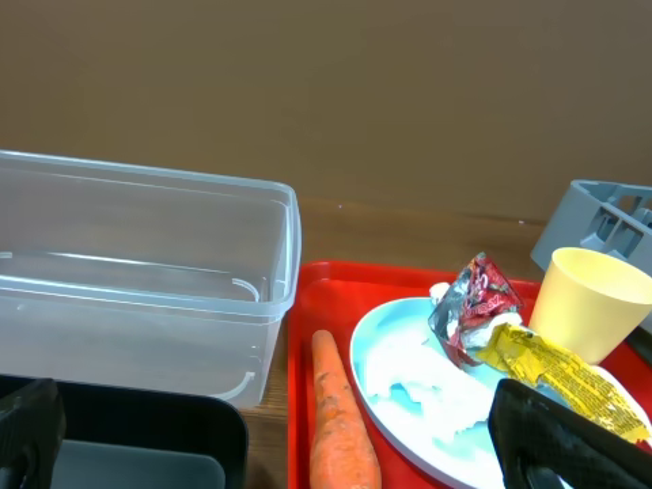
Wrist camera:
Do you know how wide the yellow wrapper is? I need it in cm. Measured across, the yellow wrapper comes to 2.8 cm.
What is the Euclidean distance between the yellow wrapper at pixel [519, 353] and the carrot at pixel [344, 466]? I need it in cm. The distance from the yellow wrapper at pixel [519, 353] to the carrot at pixel [344, 466] is 17.6 cm.
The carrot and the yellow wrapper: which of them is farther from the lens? Comparing how far the carrot and the yellow wrapper are from the camera, the farther is the yellow wrapper.
